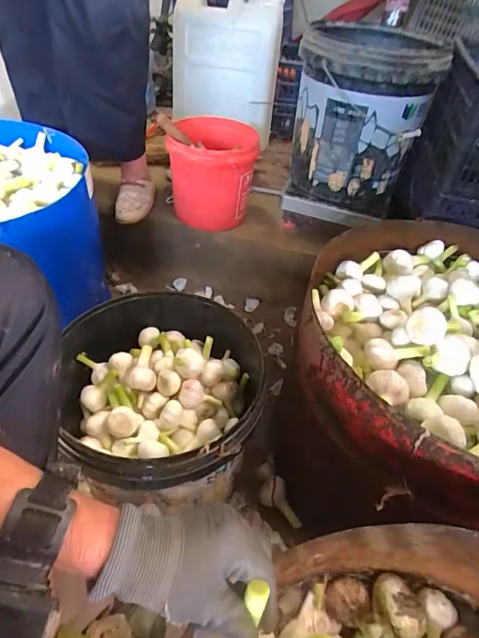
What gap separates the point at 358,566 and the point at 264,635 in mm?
257

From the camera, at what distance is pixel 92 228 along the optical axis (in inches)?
42.49

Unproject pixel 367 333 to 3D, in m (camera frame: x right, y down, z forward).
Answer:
(0.228, 0.026, 0.709)

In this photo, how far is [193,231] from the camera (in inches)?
48.64

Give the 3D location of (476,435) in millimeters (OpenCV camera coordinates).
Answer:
(330, 162, 553)

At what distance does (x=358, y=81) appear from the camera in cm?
89.7

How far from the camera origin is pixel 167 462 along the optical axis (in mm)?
525

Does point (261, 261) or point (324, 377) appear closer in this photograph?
point (324, 377)

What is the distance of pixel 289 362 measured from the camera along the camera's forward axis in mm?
1139

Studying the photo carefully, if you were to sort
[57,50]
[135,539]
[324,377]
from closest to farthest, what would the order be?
1. [135,539]
2. [324,377]
3. [57,50]

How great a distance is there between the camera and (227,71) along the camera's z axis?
1.361 metres

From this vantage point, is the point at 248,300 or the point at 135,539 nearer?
the point at 135,539

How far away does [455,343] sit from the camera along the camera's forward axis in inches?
24.52

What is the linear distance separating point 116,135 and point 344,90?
64.4 centimetres

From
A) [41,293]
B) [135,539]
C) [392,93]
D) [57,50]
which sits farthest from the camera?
[57,50]

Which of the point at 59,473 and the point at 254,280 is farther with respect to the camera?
the point at 254,280

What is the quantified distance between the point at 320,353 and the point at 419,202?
2.316 ft

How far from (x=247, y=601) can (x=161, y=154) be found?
1463 mm

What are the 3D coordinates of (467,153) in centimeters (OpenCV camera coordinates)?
(50.4, -36.5, 87.9)

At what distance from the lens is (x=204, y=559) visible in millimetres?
254

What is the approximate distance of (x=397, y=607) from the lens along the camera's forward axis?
486mm

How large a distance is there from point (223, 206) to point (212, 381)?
0.621 meters

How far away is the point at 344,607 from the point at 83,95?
1.277 metres
